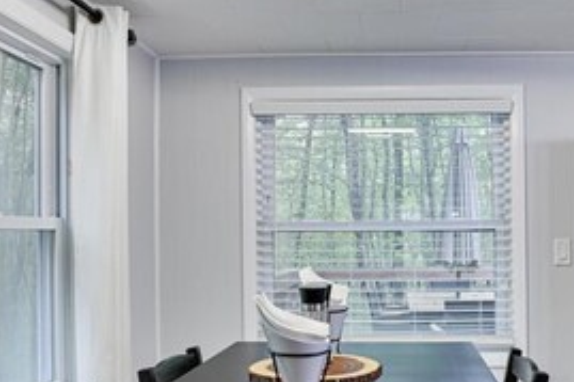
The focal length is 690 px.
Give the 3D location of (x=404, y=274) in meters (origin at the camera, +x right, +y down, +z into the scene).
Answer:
(0.60, 0.42, 3.45)

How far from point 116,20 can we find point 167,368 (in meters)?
1.39

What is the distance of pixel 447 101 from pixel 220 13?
118 centimetres

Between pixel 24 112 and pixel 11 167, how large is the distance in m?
0.23

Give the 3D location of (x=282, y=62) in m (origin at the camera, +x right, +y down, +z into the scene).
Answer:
(0.00, -0.64, 3.56)

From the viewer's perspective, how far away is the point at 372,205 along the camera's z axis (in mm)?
3481

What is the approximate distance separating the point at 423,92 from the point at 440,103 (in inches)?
3.9

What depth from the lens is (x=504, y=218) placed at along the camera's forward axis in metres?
3.34

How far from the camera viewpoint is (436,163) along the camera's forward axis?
3.43m

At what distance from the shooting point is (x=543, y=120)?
3.31m

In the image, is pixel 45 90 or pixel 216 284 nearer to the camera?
pixel 45 90

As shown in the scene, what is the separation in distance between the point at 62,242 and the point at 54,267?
0.10m

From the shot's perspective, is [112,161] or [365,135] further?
[365,135]

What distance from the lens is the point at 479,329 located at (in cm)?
335

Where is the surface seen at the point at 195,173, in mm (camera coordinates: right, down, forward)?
(-442, -78, 3605)

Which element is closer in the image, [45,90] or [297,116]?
[45,90]

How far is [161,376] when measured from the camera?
2.02 metres

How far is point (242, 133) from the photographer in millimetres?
3557

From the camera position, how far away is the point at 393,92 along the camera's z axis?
3.42 metres

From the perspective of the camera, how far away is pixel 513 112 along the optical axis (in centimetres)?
333

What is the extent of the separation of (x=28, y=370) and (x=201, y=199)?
1267 mm
